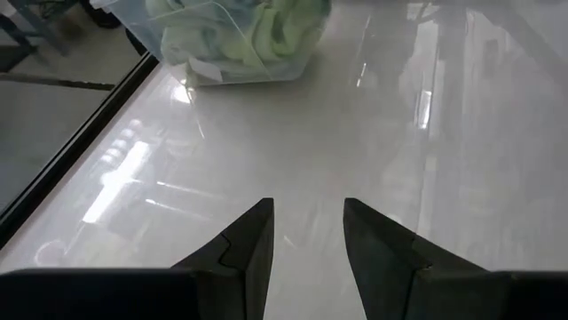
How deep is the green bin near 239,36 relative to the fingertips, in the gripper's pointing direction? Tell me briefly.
Roughly 9.6 in ahead of the tips.
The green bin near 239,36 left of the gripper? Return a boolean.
true
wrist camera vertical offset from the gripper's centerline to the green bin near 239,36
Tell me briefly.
Looks like 3.1 in up.
